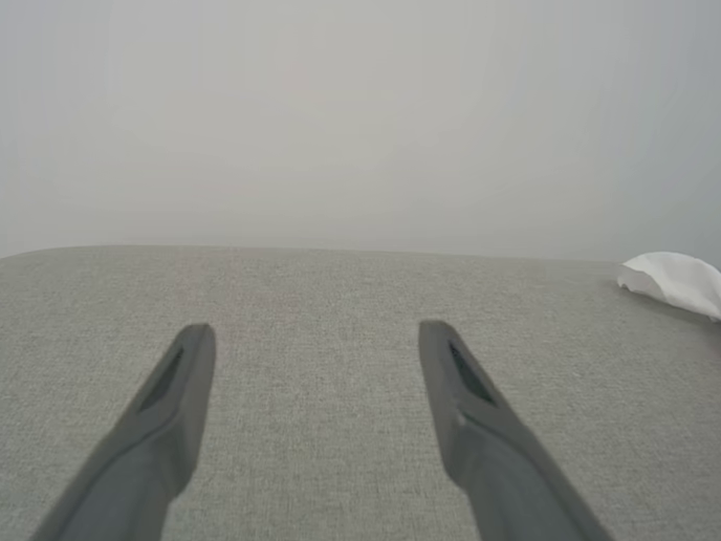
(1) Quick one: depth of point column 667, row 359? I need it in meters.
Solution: about 0.337 m
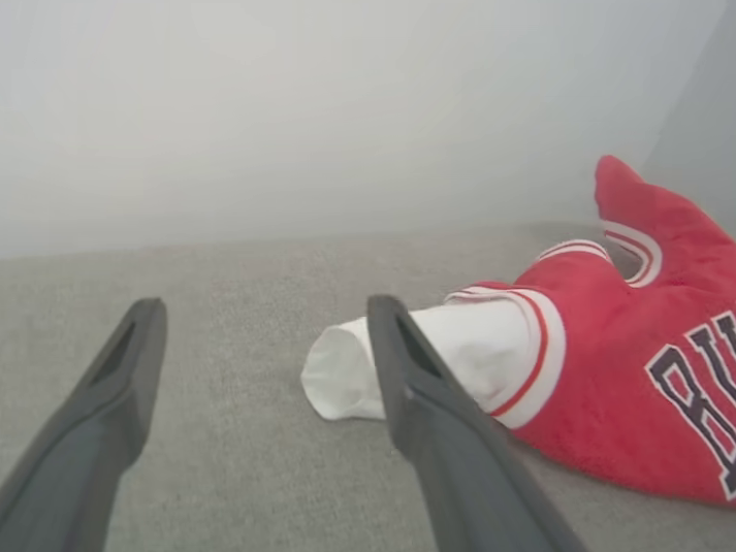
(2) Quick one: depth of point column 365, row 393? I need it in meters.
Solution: about 0.255 m
